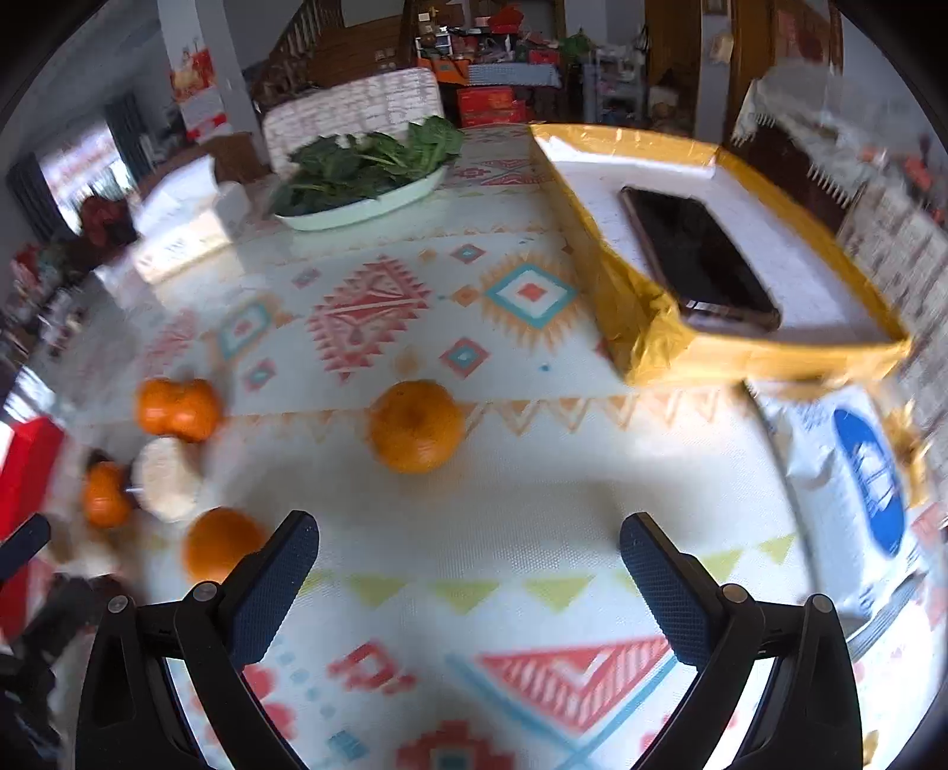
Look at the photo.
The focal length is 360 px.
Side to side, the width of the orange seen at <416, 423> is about 0.030 m.
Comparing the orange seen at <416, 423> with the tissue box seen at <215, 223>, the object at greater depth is the tissue box.
